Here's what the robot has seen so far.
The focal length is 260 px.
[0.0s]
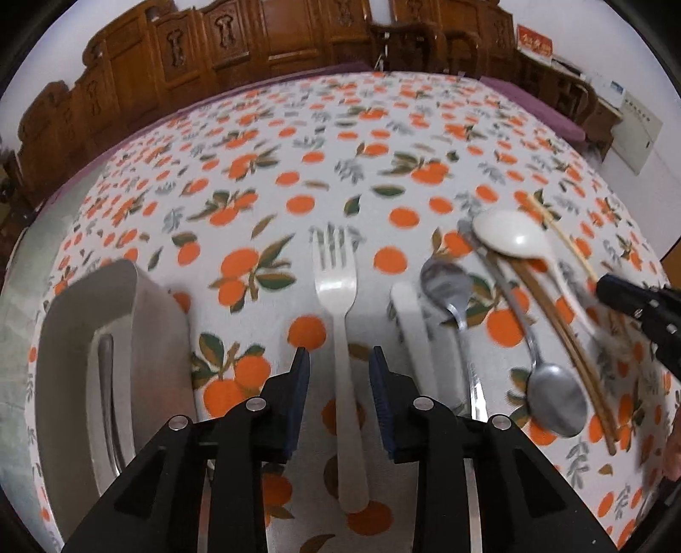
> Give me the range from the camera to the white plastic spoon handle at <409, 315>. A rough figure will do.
142 mm
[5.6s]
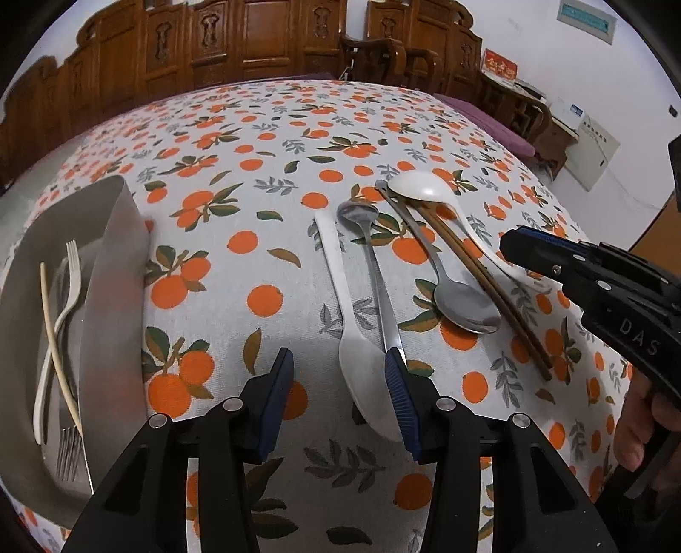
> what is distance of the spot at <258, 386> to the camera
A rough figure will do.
89 mm
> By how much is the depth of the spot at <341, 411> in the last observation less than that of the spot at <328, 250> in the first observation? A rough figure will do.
50 mm
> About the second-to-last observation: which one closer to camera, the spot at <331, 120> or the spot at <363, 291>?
the spot at <363, 291>
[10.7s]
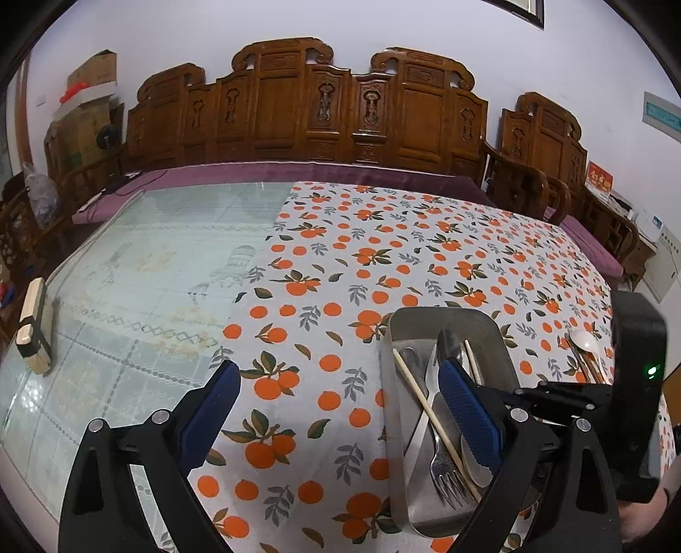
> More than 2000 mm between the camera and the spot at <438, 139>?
no
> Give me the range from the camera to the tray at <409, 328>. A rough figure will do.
268 mm
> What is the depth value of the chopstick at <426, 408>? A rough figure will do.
211 mm
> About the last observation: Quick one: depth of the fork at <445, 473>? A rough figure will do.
176 mm
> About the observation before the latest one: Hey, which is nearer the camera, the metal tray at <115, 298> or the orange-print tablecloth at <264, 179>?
the metal tray
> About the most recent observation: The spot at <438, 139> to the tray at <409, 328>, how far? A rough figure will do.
1175 mm
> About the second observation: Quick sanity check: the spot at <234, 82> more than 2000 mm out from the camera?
no
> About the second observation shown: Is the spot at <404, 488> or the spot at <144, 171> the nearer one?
the spot at <404, 488>
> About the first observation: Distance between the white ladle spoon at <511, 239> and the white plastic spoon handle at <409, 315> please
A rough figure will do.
92 mm
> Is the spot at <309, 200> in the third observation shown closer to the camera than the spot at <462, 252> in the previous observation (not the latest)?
no
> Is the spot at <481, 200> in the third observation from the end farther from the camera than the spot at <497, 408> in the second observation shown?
yes
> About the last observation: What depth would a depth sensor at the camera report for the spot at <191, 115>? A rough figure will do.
1023 mm
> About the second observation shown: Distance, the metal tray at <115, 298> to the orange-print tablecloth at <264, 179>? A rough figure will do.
157 mm
